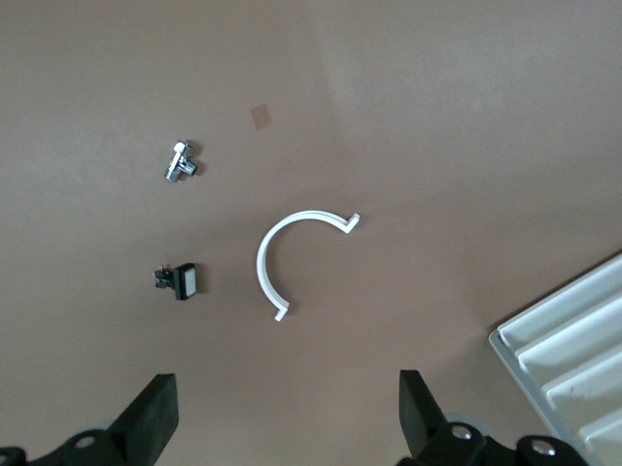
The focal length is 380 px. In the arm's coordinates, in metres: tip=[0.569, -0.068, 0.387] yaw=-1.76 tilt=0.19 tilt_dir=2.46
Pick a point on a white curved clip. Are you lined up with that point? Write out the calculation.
White curved clip: at (335, 220)
Where the gripper would land: (330, 213)
Gap right in the image ≈ 0.008 m
Gap up in the image ≈ -0.009 m
Image right, in the arm's axes = (cos(yaw), sin(yaw)) = (cos(-1.76), sin(-1.76)) = (-0.188, -0.982)
Image up, in the arm's axes = (-sin(yaw), cos(yaw)) = (0.982, -0.188)
Move = gap right × image right + gap up × image up = 0.008 × (-0.188, -0.982) + (-0.009) × (0.982, -0.188) = (-0.010, -0.006) m
New position = tip + move = (0.569, -0.068) + (-0.010, -0.006) = (0.559, -0.074) m
Length of the move = √((-0.010)² + (-0.006)²) = 0.012 m
Lined up (within 0.02 m)? 0.012 < 0.02, so yes
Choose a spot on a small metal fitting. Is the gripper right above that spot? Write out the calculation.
Small metal fitting: at (180, 164)
Where the gripper would land: (330, 213)
Gap right in the image ≈ -0.210 m
Gap up in the image ≈ 0.073 m
Image right, in the arm's axes = (cos(yaw), sin(yaw)) = (cos(-1.76), sin(-1.76)) = (-0.188, -0.982)
Image up, in the arm's axes = (-sin(yaw), cos(yaw)) = (0.982, -0.188)
Move = gap right × image right + gap up × image up = -0.210 × (-0.188, -0.982) + 0.073 × (0.982, -0.188) = (0.111, 0.192) m
New position = tip + move = (0.569, -0.068) + (0.111, 0.192) = (0.680, 0.124) m
Length of the move = √(0.111² + 0.192²) = 0.222 m
Lined up (within 0.02 m)? 0.222 ≥ 0.02, so no
